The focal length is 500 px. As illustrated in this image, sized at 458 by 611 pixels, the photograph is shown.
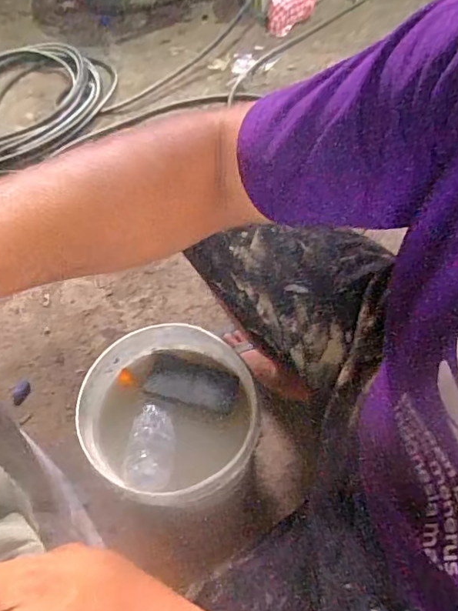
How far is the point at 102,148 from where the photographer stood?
0.33m

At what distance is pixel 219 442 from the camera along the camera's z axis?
2.283 feet

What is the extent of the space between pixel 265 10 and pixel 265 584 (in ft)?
5.12

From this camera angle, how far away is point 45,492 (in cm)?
58.4

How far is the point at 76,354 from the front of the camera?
1019mm

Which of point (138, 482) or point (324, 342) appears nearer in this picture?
point (324, 342)

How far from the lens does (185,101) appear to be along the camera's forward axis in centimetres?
139.5

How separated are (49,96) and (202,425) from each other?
1216 mm

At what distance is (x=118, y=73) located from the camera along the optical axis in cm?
149.0

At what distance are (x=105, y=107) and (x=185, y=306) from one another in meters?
0.67

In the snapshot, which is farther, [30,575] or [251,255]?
[251,255]

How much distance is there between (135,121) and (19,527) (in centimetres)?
127.2

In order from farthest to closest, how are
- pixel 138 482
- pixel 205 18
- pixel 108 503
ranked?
pixel 205 18 > pixel 108 503 > pixel 138 482

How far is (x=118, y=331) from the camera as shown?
3.415 ft

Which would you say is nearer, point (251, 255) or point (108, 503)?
point (251, 255)

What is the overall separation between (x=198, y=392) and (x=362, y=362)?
0.31 m

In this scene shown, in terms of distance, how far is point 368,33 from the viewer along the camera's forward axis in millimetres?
1689

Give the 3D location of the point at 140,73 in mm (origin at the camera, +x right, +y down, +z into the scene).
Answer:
(-265, -682, 1515)

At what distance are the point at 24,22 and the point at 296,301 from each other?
64.72 inches

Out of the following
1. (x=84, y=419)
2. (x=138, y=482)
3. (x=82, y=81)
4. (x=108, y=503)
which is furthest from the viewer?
(x=82, y=81)

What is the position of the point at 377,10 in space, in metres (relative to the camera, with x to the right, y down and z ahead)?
(0.468, -0.929, 1.658)

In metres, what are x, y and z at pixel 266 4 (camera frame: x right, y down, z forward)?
(0.110, -0.893, 1.551)

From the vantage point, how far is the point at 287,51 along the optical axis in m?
1.55
